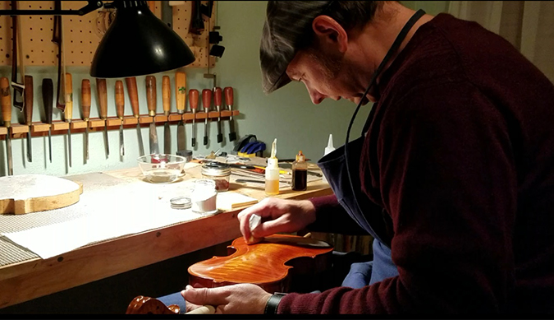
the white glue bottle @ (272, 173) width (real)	0.1 ft.
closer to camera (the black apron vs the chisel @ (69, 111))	The black apron.
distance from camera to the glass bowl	6.3 ft.
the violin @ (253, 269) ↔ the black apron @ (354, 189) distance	0.9 ft.
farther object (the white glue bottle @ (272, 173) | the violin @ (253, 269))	The white glue bottle.
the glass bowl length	0.4 ft.
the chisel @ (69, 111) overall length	0.8 ft.
